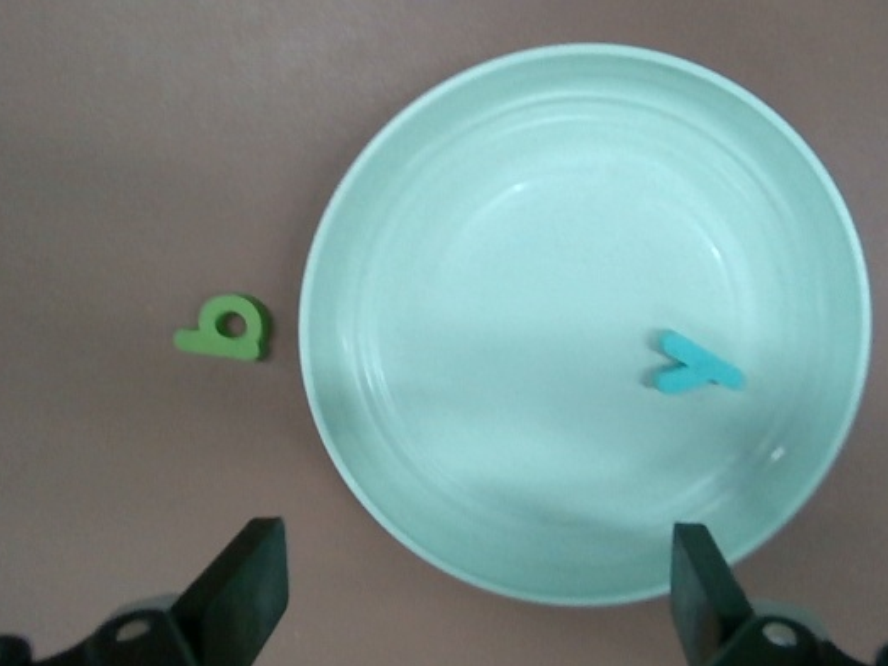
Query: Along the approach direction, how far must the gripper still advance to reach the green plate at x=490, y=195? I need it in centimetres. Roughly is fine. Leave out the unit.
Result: 9
